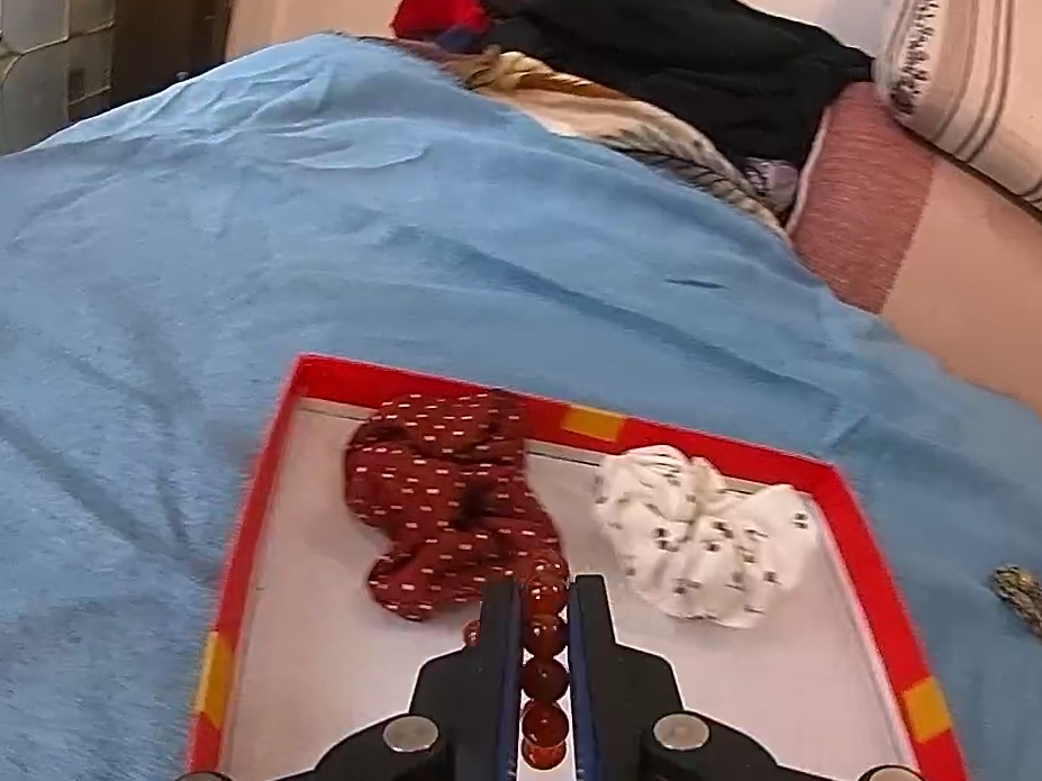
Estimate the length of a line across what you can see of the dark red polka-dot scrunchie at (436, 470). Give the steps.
Physical size ≈ 5.5 cm
Opposite edges: (376, 526), (529, 488)
Size in the image = √((529 − 376)² + (526 − 488)²) = 158 px
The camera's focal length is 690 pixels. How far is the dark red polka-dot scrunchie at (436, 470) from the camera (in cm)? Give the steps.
Depth = focal length × physical size / size in the image = 690 × 5.5 / 158 = 24.0 cm
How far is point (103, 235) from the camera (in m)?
0.322
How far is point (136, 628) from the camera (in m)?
0.187
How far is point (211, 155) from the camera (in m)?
0.415
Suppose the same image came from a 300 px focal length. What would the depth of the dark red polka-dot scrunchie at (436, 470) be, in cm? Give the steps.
Depth = focal length × physical size / size in the image = 300 × 5.5 / 158 = 10.4 cm
